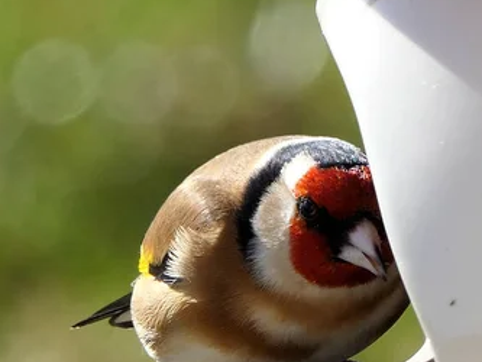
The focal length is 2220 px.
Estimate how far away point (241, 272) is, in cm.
48.9
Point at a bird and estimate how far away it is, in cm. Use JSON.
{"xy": [264, 271], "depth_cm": 48.7}
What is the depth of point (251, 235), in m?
0.491
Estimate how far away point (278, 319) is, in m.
0.482
